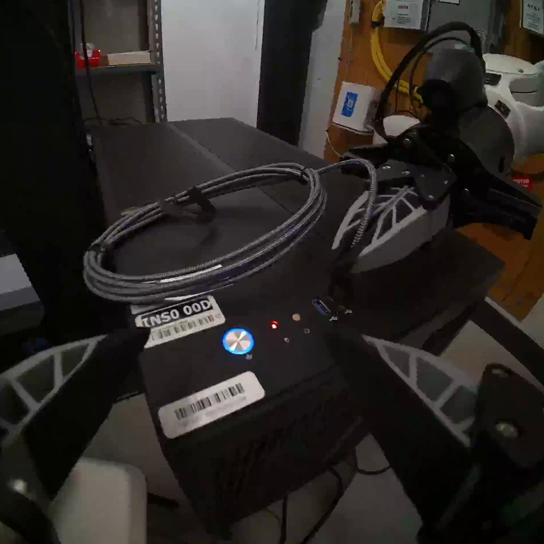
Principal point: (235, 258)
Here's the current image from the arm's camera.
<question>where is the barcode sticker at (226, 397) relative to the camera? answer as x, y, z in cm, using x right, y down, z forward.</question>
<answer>[-0.4, 6.8, 13.2]</answer>
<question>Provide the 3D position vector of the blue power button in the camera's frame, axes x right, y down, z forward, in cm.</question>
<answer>[0.1, 4.8, 16.0]</answer>
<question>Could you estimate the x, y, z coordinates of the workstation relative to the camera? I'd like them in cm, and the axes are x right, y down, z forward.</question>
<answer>[-0.8, 2.4, 19.1]</answer>
